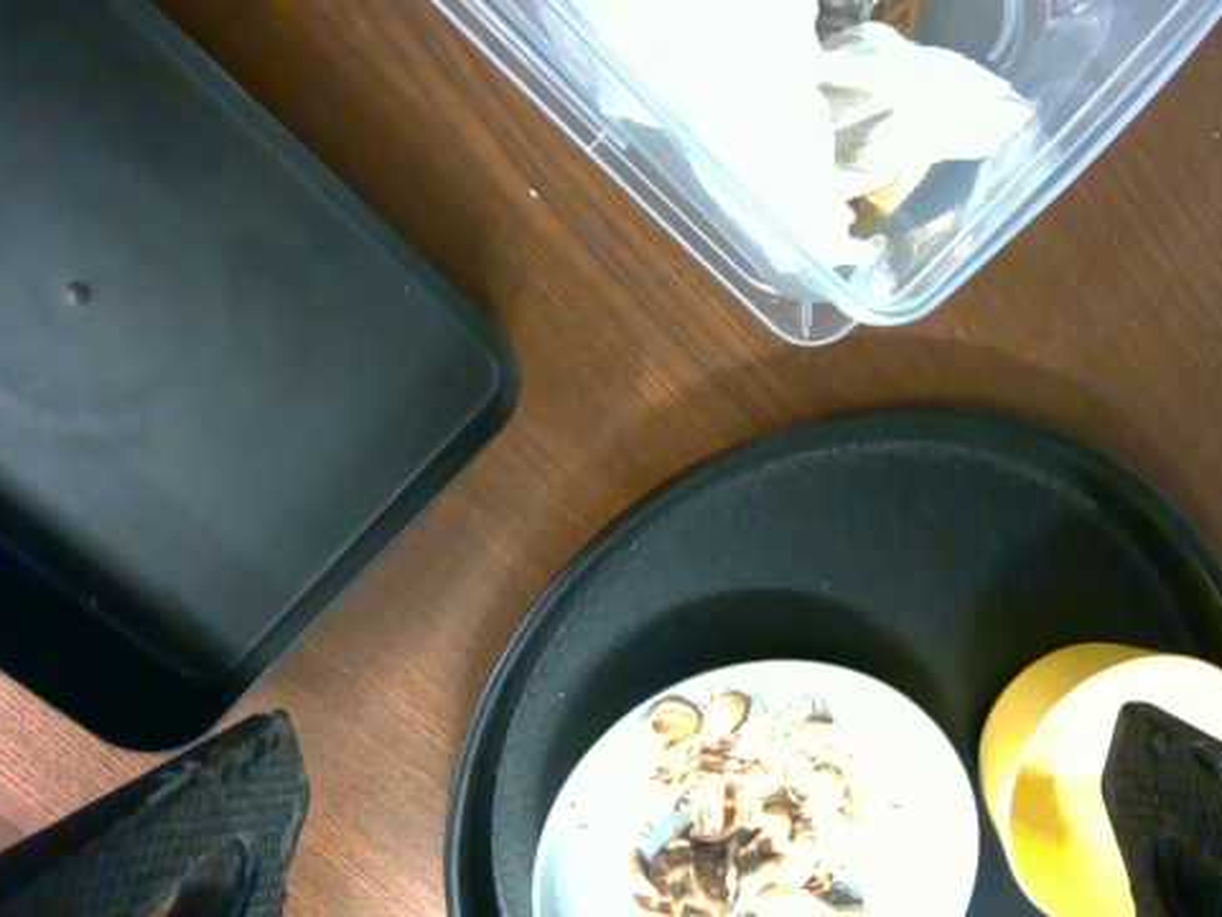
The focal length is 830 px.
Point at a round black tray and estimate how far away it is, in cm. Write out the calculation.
Location: (910, 546)
Edge pixels: (473, 726), (1183, 524)
Span in pixels = √((1183 − 473)² + (726 − 524)²) = 738 px
Real span ≈ 30.6 cm
Distance from the camera = focal length × real span ÷ span in pixels = 830 × 30.6 ÷ 738 = 34.4 cm
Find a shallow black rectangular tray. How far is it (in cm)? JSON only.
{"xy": [204, 380], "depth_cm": 29.1}
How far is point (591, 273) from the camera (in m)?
0.31
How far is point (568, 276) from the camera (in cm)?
31.1
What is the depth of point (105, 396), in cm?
28.6
